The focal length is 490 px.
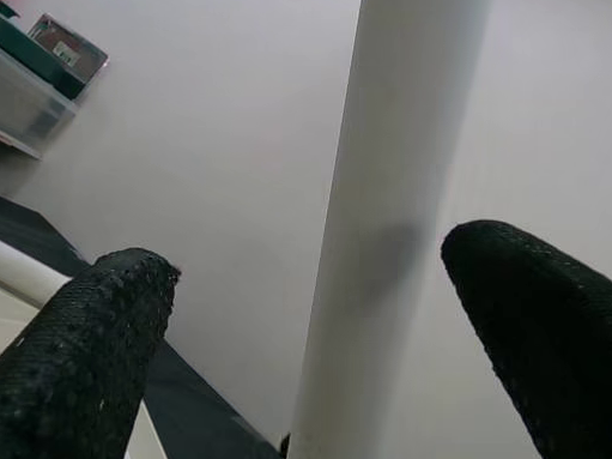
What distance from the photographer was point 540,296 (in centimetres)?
7.7

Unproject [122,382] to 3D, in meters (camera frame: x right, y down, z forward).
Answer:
(-0.028, 0.023, 0.073)

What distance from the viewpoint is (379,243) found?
0.11 meters

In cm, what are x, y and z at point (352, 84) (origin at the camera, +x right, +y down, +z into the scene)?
(1.0, -3.2, 10.9)

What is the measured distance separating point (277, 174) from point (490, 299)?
80.9cm

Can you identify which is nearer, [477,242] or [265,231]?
[477,242]

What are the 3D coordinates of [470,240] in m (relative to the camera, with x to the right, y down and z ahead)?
(0.033, 0.002, 0.099)

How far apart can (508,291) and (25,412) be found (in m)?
0.07

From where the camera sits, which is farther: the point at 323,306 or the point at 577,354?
the point at 323,306

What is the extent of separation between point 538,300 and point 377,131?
47 mm

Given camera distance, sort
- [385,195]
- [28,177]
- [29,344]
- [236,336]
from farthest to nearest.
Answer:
[28,177] → [236,336] → [385,195] → [29,344]

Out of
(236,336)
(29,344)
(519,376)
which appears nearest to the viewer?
(29,344)

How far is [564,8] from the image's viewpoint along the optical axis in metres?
0.87

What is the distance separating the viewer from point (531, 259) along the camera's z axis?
0.268 ft

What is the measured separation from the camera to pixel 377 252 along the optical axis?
0.349ft

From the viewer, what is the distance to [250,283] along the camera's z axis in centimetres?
84.5

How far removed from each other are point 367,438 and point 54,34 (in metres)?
1.29

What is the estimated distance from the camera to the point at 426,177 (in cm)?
10.7

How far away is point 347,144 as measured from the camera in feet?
0.36

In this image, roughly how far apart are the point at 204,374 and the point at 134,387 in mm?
785

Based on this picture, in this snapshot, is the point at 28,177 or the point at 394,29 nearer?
the point at 394,29

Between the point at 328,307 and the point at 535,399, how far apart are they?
46 millimetres

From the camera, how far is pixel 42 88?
970mm
